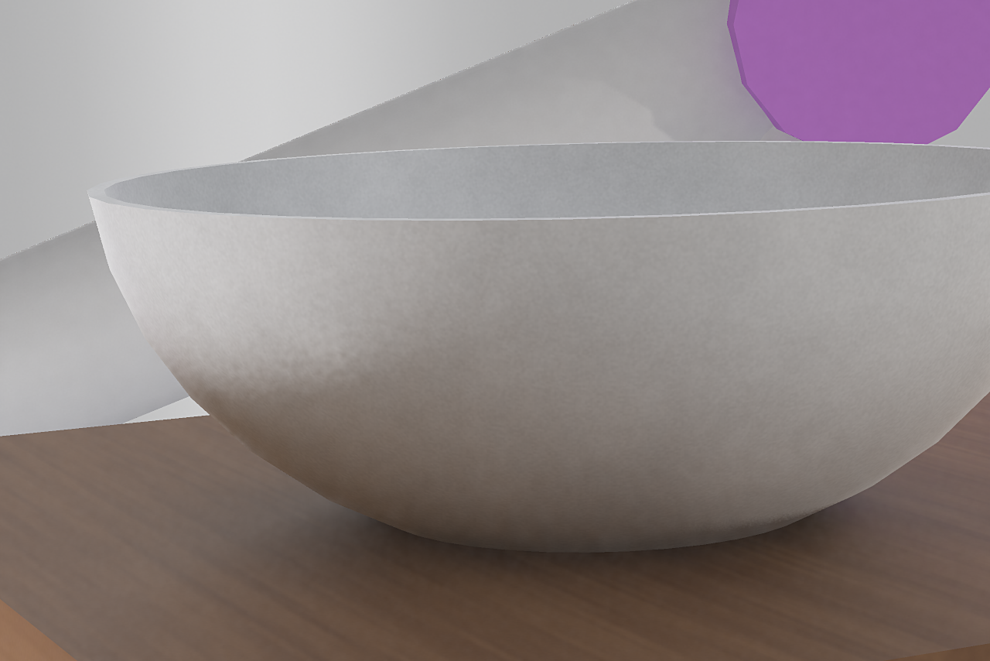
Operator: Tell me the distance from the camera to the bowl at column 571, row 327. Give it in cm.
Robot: 38.0 cm
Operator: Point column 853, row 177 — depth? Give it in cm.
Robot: 52.8 cm
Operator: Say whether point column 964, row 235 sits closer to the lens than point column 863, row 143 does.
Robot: yes
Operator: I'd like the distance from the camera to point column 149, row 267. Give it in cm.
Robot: 41.8 cm
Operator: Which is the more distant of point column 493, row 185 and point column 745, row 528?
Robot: point column 493, row 185
